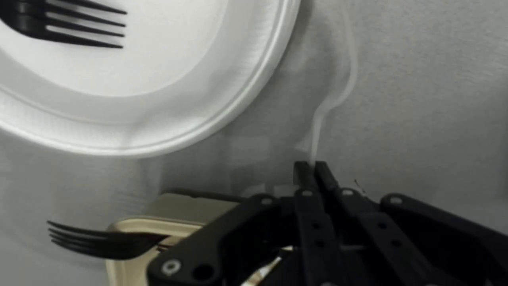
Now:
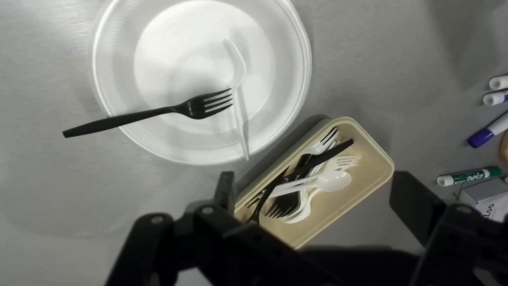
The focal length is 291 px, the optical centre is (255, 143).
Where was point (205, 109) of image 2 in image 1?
[48, 23]
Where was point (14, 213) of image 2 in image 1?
out of view
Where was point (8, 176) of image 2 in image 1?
out of view
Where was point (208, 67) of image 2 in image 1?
out of view
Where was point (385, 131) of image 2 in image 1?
hidden
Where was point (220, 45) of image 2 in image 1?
out of view
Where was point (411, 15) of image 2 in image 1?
[495, 34]
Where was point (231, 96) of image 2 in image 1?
[122, 29]
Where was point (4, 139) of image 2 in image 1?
out of view
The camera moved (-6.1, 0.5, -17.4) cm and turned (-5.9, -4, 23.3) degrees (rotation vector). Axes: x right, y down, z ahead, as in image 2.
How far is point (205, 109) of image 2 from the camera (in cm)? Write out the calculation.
Match in image 1: (48, 23)
Lens distortion: small
Corrected for the turn = (48, 23) rotated by (5.9, 4, -23.3) degrees = (36, 82)
Shift in x = 36 - 205 = -169 px
Pixels from centre = 36 - 255 = -219 px
Depth = (focal length × move right - pixels from centre × move ahead) / shift = (291 × (-6.1) - (-219) × (-17.4)) / (-169) = (-1775.1 - 3810.6) / (-169) = -5585.7 / (-169) = 33.1 cm
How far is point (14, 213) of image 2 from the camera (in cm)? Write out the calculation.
Match in image 1: out of view, so can't triangulate
Depth ≈ 37.8 cm
